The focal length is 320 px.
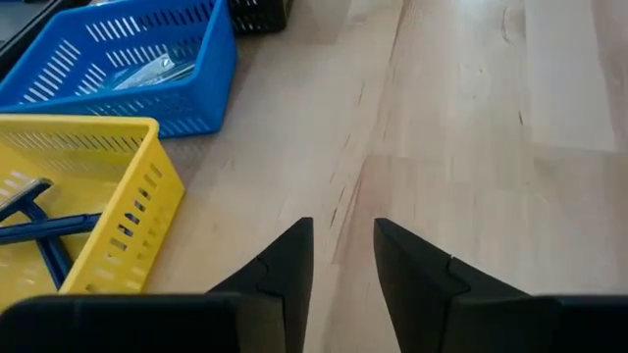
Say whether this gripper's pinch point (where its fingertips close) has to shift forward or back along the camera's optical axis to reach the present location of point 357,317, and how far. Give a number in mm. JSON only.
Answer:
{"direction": "forward", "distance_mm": 42}

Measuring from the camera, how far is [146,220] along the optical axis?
0.17 meters

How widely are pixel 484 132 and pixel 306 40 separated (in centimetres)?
16.3

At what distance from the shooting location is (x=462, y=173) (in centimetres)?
18.0

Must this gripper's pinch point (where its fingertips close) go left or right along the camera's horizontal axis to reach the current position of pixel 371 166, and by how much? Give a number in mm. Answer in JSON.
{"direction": "right", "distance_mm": 23}

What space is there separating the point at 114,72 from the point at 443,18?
0.29 metres

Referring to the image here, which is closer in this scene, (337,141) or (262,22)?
(337,141)

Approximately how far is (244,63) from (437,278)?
0.833 ft

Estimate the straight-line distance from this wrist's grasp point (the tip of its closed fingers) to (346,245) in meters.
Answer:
0.06

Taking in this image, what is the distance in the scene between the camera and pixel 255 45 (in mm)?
281

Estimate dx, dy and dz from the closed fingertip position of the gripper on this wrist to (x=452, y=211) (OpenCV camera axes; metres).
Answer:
(0.063, -0.002, 0.061)

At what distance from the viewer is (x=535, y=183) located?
0.17m

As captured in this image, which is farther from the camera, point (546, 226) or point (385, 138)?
point (385, 138)

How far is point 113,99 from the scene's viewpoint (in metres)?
0.19

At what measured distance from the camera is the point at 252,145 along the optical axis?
0.22 metres

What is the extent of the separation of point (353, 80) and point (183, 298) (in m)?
0.22

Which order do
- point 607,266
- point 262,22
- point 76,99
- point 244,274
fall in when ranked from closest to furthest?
point 244,274, point 607,266, point 76,99, point 262,22

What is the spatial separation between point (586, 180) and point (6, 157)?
357 millimetres

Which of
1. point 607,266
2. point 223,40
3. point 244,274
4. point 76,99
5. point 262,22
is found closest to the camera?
point 244,274

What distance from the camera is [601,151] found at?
17.2cm

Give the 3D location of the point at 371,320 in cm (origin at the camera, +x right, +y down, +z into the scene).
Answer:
(2.6, 6.7, 15.0)

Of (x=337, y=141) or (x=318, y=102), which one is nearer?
(x=337, y=141)

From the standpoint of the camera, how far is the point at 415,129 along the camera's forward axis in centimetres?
20.2

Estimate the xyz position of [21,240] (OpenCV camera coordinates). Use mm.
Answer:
(-181, 37, 193)

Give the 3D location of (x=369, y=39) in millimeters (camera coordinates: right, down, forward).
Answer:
(43, -114, 257)

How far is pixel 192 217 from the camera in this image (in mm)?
199

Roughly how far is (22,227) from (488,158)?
0.923 ft
